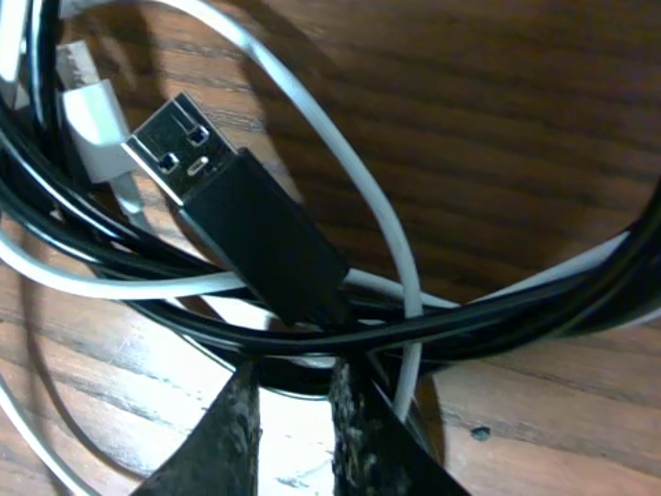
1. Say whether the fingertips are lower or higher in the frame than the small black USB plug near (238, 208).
lower
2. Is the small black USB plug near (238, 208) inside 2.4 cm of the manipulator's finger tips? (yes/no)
no
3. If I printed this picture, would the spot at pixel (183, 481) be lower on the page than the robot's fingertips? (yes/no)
yes
